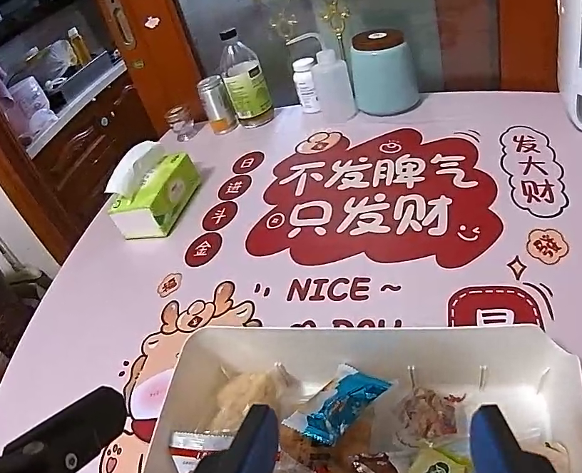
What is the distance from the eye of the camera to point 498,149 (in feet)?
1.90

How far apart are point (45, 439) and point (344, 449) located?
24.1cm

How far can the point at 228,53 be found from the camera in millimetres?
750

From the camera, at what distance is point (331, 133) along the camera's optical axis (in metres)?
0.73

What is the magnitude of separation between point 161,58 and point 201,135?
210 mm

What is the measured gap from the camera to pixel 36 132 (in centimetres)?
138.6

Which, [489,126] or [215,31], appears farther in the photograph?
[215,31]

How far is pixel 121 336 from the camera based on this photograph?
0.53 meters

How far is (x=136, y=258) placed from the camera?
63.5 cm

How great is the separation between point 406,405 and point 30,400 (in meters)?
0.51

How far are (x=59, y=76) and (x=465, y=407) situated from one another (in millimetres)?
1909

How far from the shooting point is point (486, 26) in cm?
67.7

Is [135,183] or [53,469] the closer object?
[53,469]

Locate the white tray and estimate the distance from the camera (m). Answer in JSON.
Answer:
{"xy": [202, 373], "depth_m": 0.373}

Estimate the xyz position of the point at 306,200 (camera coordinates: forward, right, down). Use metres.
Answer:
(0.605, 0.021, -0.050)

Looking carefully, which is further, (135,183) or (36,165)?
(36,165)

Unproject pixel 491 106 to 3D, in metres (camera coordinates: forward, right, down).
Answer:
(0.669, 0.332, -0.234)

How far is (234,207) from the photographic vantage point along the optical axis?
645 mm
